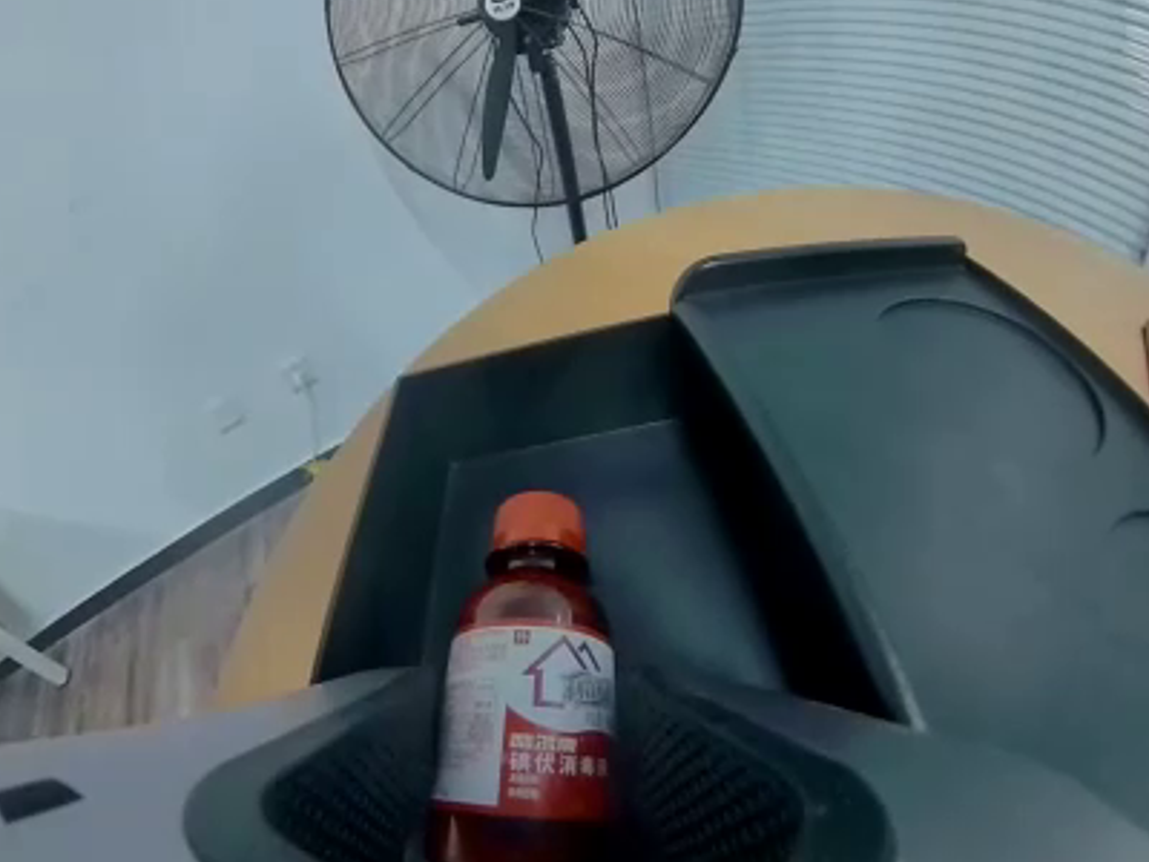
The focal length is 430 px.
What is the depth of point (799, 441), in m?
0.108
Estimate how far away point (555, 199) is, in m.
0.843
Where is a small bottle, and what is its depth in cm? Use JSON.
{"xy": [524, 728], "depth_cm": 8.0}
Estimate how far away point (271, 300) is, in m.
0.959
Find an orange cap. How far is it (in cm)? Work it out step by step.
Pixel: (532, 512)
Edge pixels: (496, 518), (582, 524)
Apparent size = √((582 - 496)² + (524 - 518)²) = 86 px
True size ≈ 2.2 cm
Distance = focal length · true size / apparent size = 430 · 2.2 / 86 = 11.0 cm
